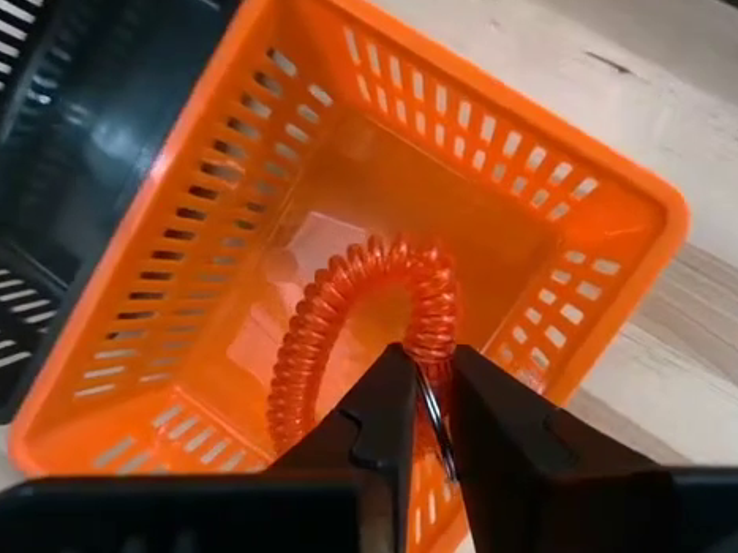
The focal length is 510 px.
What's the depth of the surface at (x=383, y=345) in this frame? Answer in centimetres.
About 17.6 cm.
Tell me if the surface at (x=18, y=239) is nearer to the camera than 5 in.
No.
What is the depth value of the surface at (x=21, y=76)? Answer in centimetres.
Close to 19.5 cm.
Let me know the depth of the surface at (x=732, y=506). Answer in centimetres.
3.5 cm or so.
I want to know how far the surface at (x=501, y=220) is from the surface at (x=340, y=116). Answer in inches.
Roughly 2.5 in in a straight line.
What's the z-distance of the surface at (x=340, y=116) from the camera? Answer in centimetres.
I'd say 17.2 cm.
